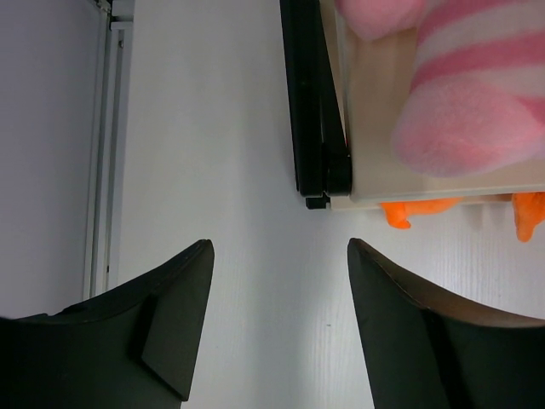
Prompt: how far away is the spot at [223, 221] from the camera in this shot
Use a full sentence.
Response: The distance between the lens and the spot at [223, 221] is 0.404 m.

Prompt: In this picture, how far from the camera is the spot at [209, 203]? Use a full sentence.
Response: From the lens, the spot at [209, 203] is about 0.406 m away.

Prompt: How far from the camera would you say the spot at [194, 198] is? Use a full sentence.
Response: The spot at [194, 198] sits 0.408 m from the camera.

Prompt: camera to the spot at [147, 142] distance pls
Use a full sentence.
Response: The photo places the spot at [147, 142] at a depth of 0.417 m.

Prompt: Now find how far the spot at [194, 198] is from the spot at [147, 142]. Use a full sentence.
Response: distance from the spot at [147, 142] to the spot at [194, 198] is roughly 0.094 m

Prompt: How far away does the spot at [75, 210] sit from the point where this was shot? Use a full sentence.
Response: The spot at [75, 210] lies at roughly 0.442 m from the camera.

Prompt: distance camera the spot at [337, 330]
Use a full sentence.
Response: The camera depth at the spot at [337, 330] is 0.385 m.

